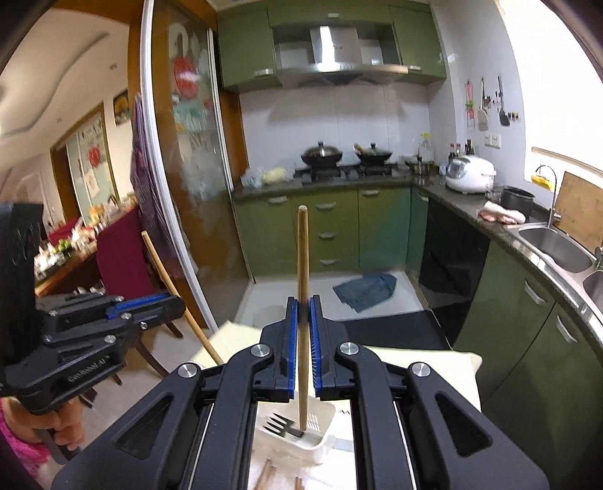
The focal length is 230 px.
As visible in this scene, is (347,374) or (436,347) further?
(436,347)

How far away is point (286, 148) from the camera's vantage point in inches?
75.67

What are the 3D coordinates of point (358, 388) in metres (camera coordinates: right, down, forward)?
(0.018, 0.043, 0.061)

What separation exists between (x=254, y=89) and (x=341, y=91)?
753 millimetres

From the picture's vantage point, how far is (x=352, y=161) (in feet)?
6.353

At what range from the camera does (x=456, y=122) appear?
4.198 feet

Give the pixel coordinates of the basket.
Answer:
[324, 449]

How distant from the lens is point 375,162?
1620mm

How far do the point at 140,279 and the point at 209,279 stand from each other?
1.378 ft

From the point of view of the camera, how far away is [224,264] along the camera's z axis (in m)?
1.467

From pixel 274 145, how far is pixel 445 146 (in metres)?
1.494

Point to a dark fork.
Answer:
[279,424]

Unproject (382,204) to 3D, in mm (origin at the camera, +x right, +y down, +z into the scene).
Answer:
(587, -317, 1552)

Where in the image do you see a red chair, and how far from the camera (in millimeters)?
(121, 260), 871 millimeters

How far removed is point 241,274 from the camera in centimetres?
176.9

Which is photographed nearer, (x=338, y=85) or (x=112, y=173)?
(x=338, y=85)

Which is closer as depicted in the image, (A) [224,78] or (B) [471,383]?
(B) [471,383]

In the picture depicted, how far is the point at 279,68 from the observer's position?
4.346 feet

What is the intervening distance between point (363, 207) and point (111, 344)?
1623mm

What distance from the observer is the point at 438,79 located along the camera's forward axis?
4.096ft
